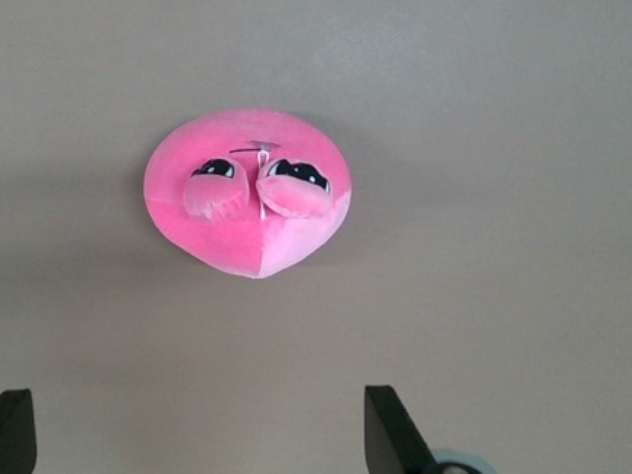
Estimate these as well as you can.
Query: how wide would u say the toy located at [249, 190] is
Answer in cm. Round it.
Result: 16 cm
